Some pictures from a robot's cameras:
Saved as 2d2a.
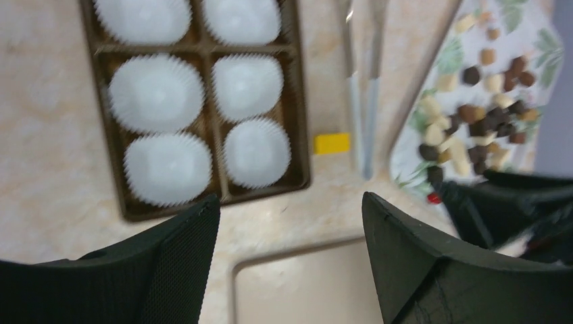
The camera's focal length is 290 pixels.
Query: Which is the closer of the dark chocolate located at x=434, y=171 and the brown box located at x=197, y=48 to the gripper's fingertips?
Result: The brown box.
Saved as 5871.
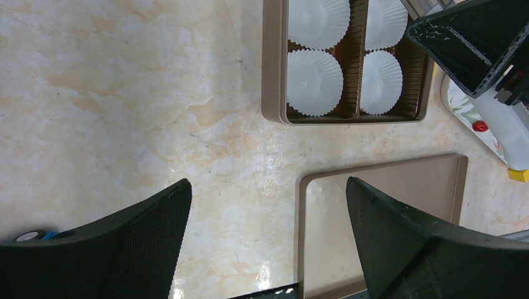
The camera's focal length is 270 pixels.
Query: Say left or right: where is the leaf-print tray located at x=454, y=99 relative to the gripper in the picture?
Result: Right.
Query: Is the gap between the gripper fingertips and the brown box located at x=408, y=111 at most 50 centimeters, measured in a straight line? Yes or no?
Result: Yes.
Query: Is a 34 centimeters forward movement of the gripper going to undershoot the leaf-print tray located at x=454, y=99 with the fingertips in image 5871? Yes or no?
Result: No.
